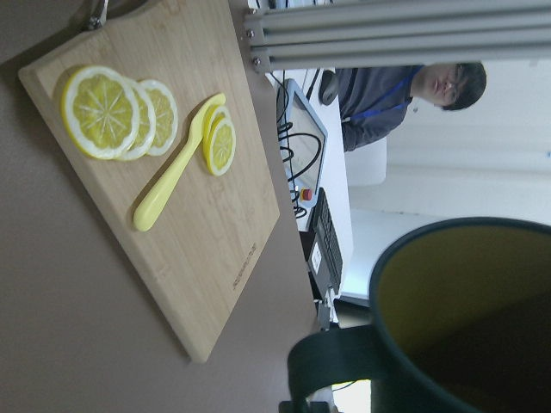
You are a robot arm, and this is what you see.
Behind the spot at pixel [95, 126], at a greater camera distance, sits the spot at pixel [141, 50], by 4.2 centimeters.
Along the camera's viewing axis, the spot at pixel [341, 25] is 42.7 centimeters out.
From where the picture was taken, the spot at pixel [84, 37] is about 25.4 centimeters away.
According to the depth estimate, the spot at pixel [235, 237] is 46.4 centimeters from the camera.
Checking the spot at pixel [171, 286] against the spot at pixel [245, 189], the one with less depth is the spot at pixel [171, 286].
